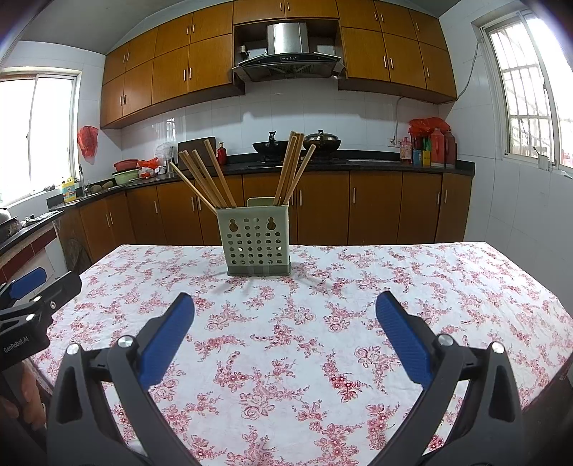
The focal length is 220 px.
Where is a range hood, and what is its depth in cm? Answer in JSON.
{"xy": [289, 58], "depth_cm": 126.1}
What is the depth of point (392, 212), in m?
1.506
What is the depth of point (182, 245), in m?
1.716
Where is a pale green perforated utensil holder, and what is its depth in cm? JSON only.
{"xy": [253, 232], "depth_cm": 39.4}
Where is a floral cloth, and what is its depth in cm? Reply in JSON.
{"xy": [285, 371], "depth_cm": 22.3}
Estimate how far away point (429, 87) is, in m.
1.277
